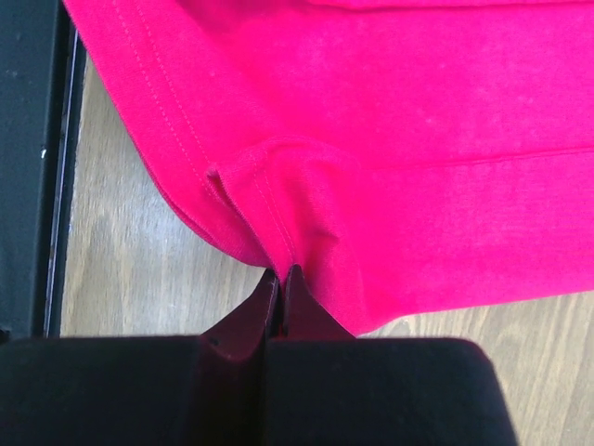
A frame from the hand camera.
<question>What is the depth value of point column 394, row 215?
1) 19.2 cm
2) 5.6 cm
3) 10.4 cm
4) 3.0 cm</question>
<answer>1)</answer>
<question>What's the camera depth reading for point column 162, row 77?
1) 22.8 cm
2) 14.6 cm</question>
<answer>2)</answer>
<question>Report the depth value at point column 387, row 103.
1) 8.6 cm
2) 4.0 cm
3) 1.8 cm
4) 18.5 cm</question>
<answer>4)</answer>
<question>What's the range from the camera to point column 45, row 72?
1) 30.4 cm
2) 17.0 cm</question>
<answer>2)</answer>
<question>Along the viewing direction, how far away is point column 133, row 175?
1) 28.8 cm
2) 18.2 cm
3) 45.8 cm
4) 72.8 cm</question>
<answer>2)</answer>
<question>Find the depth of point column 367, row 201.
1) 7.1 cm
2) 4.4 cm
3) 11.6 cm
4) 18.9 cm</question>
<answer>4)</answer>
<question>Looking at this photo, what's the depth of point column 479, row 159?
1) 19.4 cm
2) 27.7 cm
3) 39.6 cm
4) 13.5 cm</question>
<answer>1)</answer>
